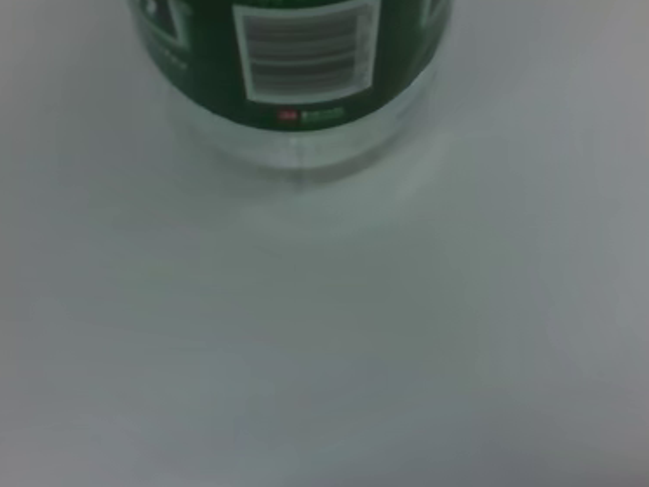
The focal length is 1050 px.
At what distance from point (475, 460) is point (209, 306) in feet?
0.192

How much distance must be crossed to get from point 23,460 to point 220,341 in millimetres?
42

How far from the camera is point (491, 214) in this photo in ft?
0.692

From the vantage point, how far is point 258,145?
0.191 m

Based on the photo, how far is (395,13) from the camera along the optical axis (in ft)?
0.507

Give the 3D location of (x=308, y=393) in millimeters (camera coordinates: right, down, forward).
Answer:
(-3, 29, 200)

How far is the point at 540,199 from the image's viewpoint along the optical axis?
212 millimetres

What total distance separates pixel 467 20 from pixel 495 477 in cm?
9.5

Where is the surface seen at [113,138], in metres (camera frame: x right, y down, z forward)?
(-0.043, -0.022, 0.216)

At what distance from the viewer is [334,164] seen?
213 mm

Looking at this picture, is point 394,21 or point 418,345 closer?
point 394,21

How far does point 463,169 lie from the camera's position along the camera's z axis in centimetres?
21.4

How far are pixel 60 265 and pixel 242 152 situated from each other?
0.144 feet

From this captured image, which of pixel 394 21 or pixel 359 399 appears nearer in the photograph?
pixel 394 21

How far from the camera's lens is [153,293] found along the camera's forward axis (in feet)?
0.676

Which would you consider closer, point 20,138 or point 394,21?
point 394,21

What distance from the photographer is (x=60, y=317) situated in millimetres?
205

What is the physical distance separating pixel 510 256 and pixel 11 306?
9.8 cm

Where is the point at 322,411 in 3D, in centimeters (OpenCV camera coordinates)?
(0.0, 3.2, 19.9)

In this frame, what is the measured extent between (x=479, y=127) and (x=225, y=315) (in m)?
0.065

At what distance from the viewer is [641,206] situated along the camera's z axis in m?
0.211
